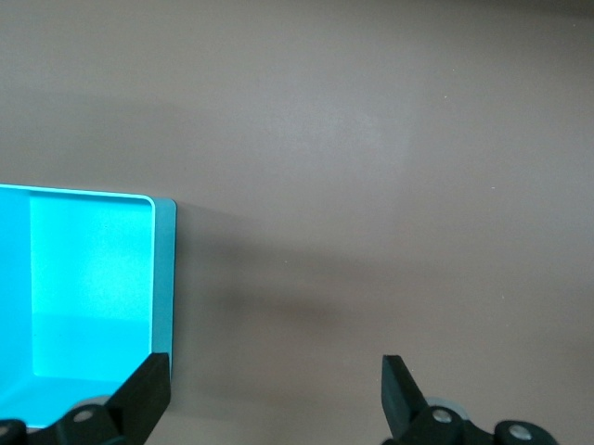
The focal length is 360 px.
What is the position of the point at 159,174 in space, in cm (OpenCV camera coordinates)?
(-21.1, -7.8, 53.9)

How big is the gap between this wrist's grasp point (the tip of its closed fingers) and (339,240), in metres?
0.394

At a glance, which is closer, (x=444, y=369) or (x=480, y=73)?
(x=480, y=73)

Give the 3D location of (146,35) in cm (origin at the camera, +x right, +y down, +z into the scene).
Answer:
(-22.2, -27.6, 51.5)

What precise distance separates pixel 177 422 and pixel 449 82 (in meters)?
0.682

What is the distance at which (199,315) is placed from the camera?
0.565m

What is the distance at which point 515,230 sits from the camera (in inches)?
21.48

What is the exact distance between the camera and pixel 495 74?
1.700 feet

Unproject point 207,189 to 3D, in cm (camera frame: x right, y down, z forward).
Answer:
(-13.9, -5.6, 54.1)

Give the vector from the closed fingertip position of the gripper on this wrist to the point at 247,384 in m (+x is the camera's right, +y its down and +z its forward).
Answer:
(-0.075, 0.193, 0.414)

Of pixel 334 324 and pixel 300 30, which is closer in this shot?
pixel 300 30

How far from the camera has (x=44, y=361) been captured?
57.1 cm

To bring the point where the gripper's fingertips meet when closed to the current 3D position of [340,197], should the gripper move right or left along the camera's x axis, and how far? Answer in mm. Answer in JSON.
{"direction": "right", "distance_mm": 71}

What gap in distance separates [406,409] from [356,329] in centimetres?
46.7

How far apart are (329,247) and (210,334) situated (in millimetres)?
235

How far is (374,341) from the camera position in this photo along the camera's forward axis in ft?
1.865

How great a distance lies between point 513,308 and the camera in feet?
1.839

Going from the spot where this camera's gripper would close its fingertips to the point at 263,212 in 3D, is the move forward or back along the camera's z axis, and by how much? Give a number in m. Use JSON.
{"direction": "forward", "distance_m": 0.381}

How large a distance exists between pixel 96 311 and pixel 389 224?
47.6 cm

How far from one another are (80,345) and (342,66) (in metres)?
0.592

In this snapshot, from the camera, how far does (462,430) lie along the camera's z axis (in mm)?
98

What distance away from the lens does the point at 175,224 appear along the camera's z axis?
1.790 ft

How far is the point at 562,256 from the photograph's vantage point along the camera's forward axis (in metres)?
0.550

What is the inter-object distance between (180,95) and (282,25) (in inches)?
7.02

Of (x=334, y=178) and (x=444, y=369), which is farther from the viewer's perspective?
(x=444, y=369)
